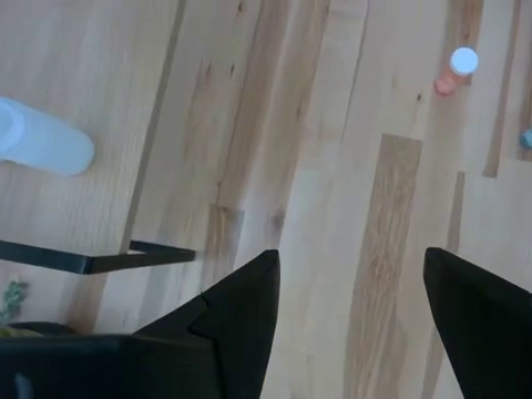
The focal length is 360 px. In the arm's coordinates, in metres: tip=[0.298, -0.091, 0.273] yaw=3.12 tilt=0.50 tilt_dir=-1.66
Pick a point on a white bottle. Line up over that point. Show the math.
White bottle: pixel (13, 132)
Where the gripper would land: (321, 259)
Offset right in the image ≈ -0.171 m
Offset up in the image ≈ 0.069 m
Image right, in the arm's axes = (cos(yaw), sin(yaw)) = (cos(3.12), sin(3.12)) = (-1.000, 0.022)
Image up, in the arm's axes = (-sin(yaw), cos(yaw)) = (-0.022, -1.000)
Move = offset right × image right + offset up × image up = -0.171 × (-1.000, 0.022) + 0.069 × (-0.022, -1.000) = (0.169, -0.073) m
Target = tip + move = (0.298, -0.091) + (0.169, -0.073) = (0.467, -0.164) m
Length of the move = √(0.169² + (-0.073)²) = 0.184 m
Lined up before the move (within 0.02 m)? 0.184 ≥ 0.02, so no
